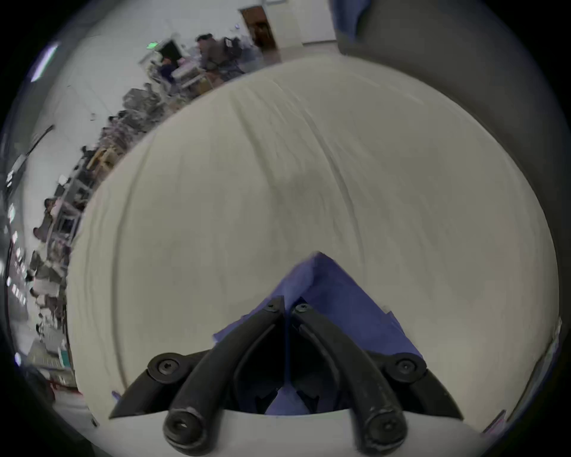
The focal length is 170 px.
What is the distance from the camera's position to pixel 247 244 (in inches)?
7.12

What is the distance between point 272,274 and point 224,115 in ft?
1.326

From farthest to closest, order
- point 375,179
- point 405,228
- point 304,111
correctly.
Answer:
point 304,111
point 375,179
point 405,228

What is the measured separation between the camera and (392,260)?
138 mm

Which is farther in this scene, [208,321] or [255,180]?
[255,180]

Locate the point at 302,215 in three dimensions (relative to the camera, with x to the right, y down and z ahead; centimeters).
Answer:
(1.8, -1.4, 17.9)

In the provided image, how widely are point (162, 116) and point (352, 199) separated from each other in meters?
4.822

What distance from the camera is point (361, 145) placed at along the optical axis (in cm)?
20.1

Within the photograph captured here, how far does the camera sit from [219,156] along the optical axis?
263 mm

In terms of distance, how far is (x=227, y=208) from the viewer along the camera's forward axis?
20.8cm

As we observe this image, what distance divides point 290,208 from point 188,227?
0.145 m

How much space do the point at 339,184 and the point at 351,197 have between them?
22 millimetres

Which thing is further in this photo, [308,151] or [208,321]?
[308,151]

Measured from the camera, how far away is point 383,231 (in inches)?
5.94

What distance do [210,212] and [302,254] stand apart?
136mm

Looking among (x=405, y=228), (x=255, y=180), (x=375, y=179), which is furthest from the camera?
(x=255, y=180)

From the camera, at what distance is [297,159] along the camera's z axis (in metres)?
0.215

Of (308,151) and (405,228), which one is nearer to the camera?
(405,228)

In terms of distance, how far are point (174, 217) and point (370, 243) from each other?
0.271 m

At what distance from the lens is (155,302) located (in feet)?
0.587

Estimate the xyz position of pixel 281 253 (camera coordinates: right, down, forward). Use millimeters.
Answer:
(-4, 25, 167)

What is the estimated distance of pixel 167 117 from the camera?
8.254 ft

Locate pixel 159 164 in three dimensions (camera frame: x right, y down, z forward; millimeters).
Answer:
(-328, -168, 339)
